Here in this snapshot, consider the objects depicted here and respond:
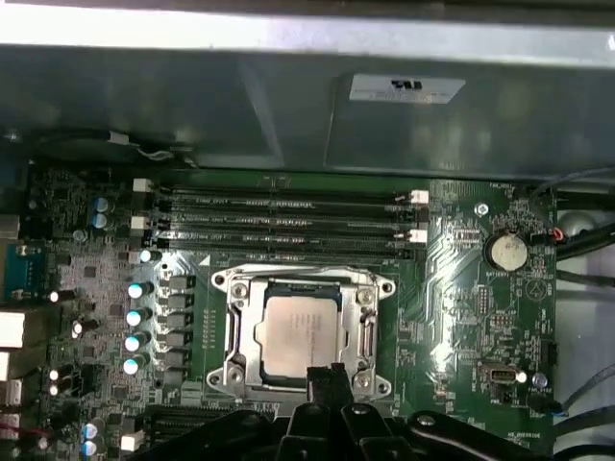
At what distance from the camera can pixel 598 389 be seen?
0.733 feet

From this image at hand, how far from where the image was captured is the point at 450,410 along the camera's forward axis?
0.211 meters

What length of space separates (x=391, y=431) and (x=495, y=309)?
14.3 cm

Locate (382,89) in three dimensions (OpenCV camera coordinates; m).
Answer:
(0.022, -0.041, 0.109)

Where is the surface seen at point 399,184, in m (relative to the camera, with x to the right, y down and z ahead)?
(0.053, -0.028, 0.214)

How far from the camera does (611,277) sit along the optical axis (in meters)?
0.228

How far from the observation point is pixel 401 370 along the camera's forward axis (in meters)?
0.212

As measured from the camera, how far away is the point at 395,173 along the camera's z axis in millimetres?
213

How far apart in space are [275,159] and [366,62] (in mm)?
132

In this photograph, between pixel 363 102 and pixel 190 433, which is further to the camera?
pixel 363 102

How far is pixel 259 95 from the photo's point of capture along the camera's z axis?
118 mm

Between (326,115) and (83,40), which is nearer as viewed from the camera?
(83,40)

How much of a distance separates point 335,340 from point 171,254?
0.339ft

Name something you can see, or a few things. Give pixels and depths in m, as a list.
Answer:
- green motherboard (452, 318): 0.213 m
- cpu cover (303, 284): 0.210 m
- round coin battery (506, 252): 0.209 m

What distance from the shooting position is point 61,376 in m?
0.204

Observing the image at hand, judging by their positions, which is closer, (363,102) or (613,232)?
(363,102)

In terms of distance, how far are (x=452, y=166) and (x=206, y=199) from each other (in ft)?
0.439

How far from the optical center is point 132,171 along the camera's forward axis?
8.61 inches
